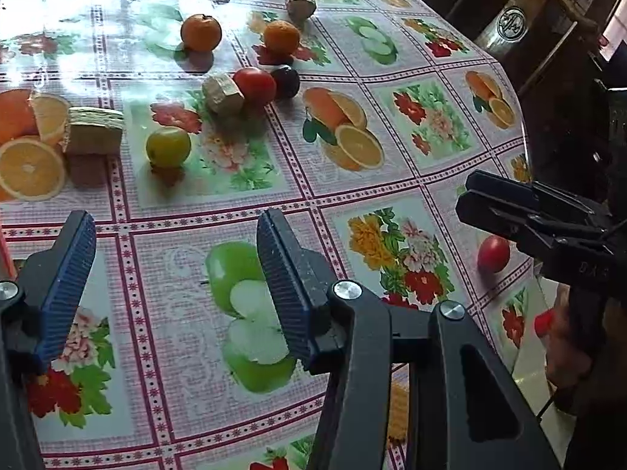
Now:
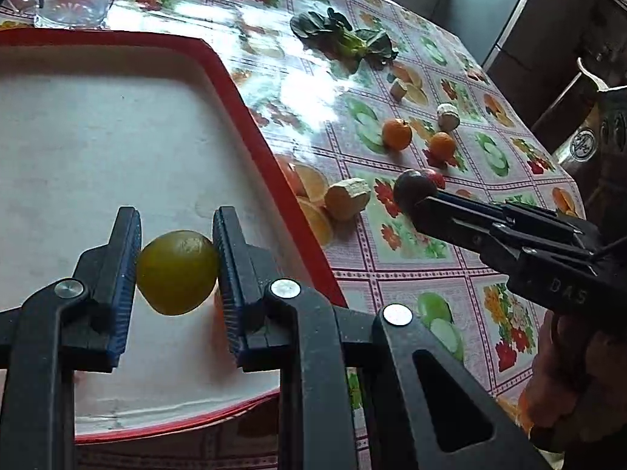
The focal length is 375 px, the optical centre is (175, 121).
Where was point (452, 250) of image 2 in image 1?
[287, 173]
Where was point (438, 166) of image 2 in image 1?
[276, 63]
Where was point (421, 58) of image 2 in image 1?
out of view
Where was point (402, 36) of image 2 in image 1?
out of view
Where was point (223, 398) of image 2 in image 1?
out of view
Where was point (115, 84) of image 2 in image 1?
out of view
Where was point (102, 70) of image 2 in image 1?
out of view
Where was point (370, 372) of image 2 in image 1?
on the gripper
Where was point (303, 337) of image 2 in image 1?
on the gripper
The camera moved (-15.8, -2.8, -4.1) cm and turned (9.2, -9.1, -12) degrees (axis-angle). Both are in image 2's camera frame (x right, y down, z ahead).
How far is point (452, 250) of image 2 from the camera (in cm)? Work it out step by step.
In image 1: (287, 173)
Lens distortion: too large to triangulate
Depth by eye ≈ 26.4 cm
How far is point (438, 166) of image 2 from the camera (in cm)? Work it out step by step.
In image 1: (276, 63)
Lens distortion: too large to triangulate
Depth by eye ≈ 35.6 cm
